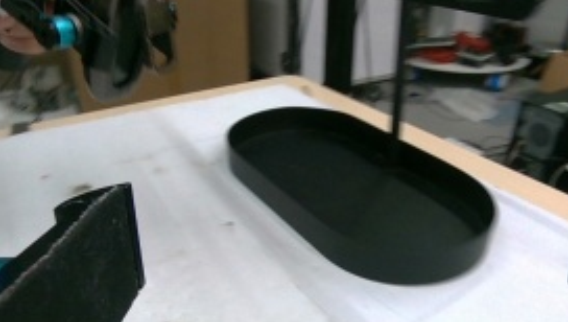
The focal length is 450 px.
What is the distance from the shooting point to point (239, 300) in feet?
1.001

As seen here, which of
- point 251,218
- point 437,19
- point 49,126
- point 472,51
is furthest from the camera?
point 437,19

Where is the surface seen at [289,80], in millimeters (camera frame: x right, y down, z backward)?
(10, -142, -810)

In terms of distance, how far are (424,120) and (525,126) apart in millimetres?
819

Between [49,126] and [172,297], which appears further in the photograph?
[49,126]

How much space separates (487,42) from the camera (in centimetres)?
285.1

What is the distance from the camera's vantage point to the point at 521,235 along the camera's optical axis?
36.3 centimetres

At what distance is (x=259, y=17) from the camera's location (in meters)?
2.430

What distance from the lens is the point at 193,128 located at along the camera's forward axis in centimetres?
56.8

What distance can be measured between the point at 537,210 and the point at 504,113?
2252 millimetres

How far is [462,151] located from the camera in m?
0.547

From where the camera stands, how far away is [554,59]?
2385mm

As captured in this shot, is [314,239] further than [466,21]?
No

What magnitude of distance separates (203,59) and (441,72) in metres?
1.703

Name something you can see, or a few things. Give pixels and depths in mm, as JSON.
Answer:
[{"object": "tray", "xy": [362, 191], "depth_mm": 429}, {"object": "thin black post", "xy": [399, 65], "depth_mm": 410}]

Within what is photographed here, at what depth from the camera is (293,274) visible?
327 mm

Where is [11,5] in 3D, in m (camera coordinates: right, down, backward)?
(-0.135, -0.077, -0.234)

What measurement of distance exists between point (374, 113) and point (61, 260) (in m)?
0.630
